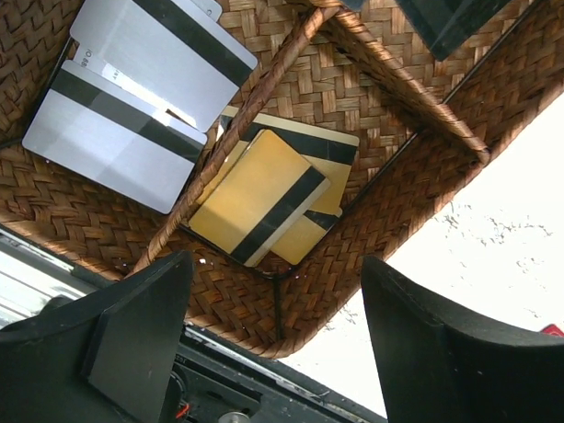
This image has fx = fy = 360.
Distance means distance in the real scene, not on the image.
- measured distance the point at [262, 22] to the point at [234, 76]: 32 millimeters
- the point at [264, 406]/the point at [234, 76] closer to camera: The point at [234, 76]
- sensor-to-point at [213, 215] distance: 239 millimeters
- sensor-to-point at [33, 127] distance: 199 millimeters
